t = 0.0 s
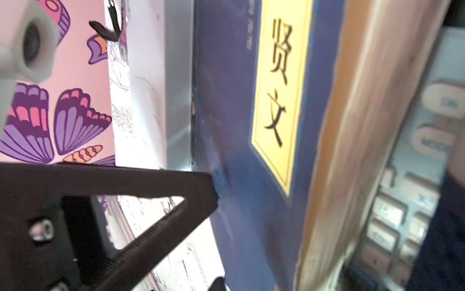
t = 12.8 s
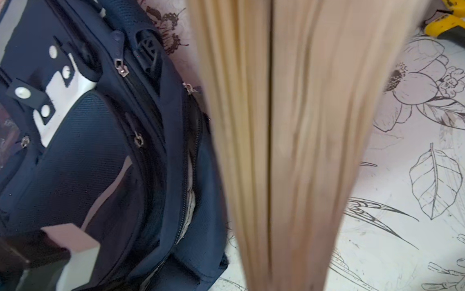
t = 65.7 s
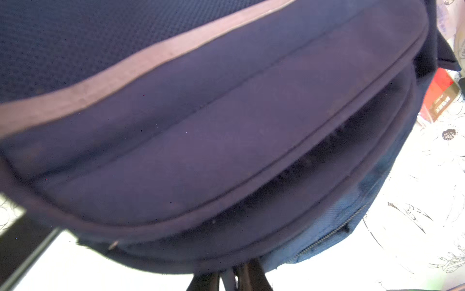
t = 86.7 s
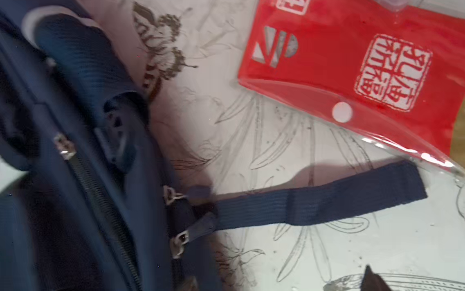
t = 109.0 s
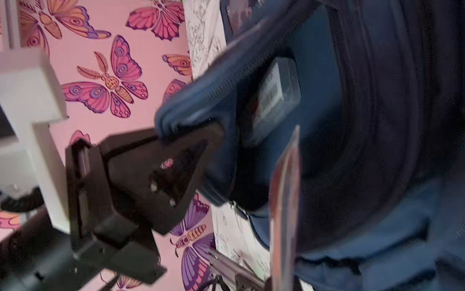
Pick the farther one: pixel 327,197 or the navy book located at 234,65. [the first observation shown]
the navy book located at 234,65

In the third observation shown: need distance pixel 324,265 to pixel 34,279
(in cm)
32.2cm

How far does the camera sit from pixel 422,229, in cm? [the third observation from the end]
22.0cm

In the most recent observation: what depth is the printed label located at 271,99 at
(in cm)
22.9cm

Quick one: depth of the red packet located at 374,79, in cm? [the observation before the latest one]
15.8cm

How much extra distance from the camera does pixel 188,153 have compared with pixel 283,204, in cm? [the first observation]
10.6cm

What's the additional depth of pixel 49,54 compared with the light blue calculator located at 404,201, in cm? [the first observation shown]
8.5cm

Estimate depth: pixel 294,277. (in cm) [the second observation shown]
6.3cm

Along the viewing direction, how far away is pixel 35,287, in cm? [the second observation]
17.4cm

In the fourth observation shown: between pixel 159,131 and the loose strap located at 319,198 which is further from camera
pixel 159,131

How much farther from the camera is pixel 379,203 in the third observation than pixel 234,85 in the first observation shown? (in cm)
10.6cm

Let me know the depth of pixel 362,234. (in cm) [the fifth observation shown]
16.1cm

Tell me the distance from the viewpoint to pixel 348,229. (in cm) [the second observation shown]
24.6cm

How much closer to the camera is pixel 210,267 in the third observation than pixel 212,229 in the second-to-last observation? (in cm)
14.7cm

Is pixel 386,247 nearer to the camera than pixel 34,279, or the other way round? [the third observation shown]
pixel 34,279

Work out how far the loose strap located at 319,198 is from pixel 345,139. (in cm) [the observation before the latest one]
4.1cm

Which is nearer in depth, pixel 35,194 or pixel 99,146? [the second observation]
pixel 99,146

